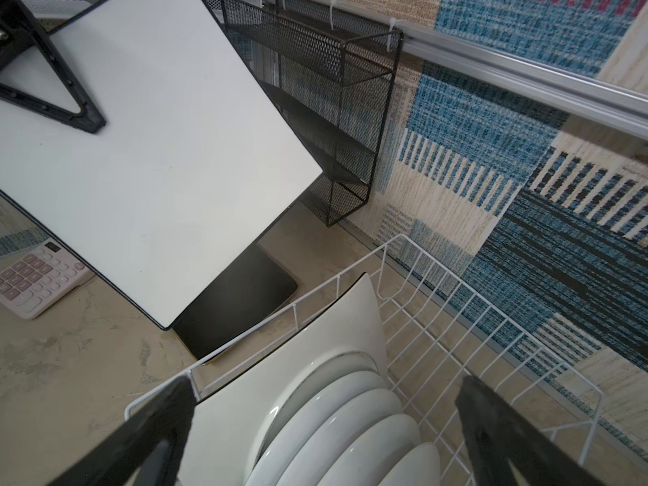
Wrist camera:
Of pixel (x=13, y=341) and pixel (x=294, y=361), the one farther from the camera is pixel (x=13, y=341).
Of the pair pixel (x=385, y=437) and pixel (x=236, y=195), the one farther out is pixel (x=236, y=195).
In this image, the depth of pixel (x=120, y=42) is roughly 8.8 inches.
